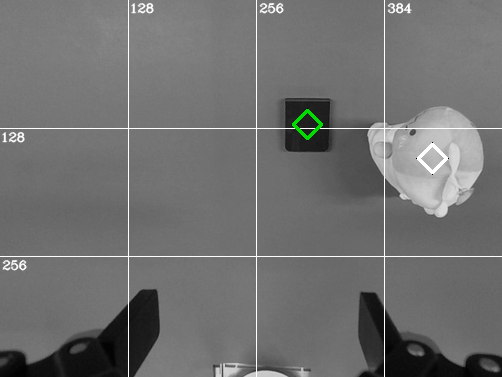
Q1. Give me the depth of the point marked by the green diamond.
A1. 55.9 centimeters

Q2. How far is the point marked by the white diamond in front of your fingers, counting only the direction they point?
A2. 23.1 centimeters

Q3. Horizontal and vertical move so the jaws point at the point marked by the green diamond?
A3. right: 5.2 centimeters / up: 9.7 centimeters

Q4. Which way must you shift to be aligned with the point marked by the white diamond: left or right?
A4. right

